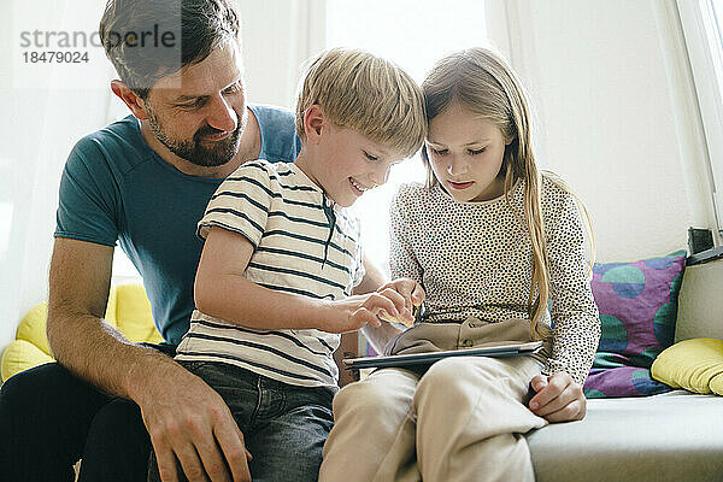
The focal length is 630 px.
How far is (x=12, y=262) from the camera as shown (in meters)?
2.19

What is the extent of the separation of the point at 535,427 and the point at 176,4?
100 cm

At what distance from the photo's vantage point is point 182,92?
3.99 ft

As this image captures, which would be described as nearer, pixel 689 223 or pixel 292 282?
pixel 292 282

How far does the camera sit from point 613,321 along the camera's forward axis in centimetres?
177

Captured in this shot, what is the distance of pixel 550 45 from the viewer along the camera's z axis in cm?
233

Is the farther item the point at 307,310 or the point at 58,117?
the point at 58,117

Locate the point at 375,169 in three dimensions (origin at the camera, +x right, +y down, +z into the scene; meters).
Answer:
(0.02, -0.12, 1.08)

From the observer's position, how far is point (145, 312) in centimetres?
230

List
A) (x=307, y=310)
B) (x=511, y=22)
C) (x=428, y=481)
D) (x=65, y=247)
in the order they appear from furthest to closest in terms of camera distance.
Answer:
(x=511, y=22)
(x=65, y=247)
(x=307, y=310)
(x=428, y=481)

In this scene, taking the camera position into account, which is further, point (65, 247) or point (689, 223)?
point (689, 223)

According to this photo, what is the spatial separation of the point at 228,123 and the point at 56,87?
1.55 metres

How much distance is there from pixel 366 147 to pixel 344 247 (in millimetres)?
177

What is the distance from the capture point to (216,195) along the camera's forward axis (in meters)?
1.01

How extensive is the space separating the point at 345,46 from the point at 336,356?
649 mm

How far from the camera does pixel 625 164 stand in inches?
85.5

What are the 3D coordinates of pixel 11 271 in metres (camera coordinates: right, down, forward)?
(-1.21, 0.11, 2.19)

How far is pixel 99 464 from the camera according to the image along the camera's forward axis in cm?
88

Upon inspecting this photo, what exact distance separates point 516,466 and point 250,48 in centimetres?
220

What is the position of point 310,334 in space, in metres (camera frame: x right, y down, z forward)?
(-0.08, 0.15, 1.03)

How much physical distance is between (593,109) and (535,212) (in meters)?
1.21

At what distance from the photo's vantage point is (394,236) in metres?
1.36

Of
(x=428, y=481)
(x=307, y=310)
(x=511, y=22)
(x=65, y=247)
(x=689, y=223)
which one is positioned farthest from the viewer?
(x=511, y=22)
